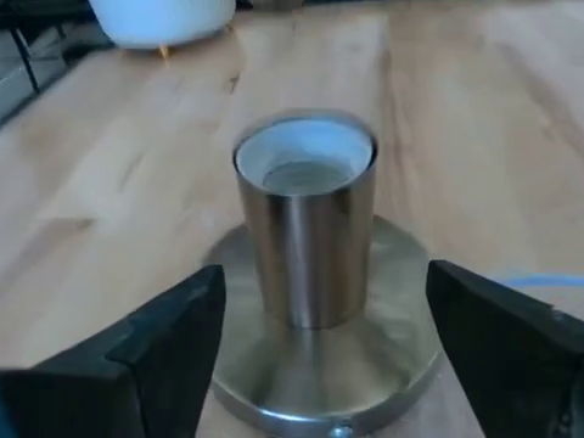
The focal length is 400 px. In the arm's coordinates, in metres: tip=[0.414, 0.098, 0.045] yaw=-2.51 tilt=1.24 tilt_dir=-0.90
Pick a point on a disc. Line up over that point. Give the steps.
Disc: pixel (309, 382)
Going straight down, the gripper lands at: (337, 374)
Error right in the image ≈ -0.010 m
Error up in the image ≈ -0.002 m
Image right, in the arm's axes = (cos(yaw), sin(yaw)) = (cos(-2.51), sin(-2.51)) = (-0.807, -0.590)
Image up, in the arm's axes = (-sin(yaw), cos(yaw)) = (0.590, -0.807)
Move = error right * image right + error up * image up = -0.010 * (-0.807, -0.590) + (-0.002) * (0.590, -0.807) = (0.007, 0.008) m
New position = tip + move = (0.414, 0.098) + (0.007, 0.008) = (0.421, 0.106) m
Distance to move = sqrt(0.007^2 + 0.008^2) = 0.011 m
Lined up already (within 0.02 m)? 0.011 < 0.02, so yes
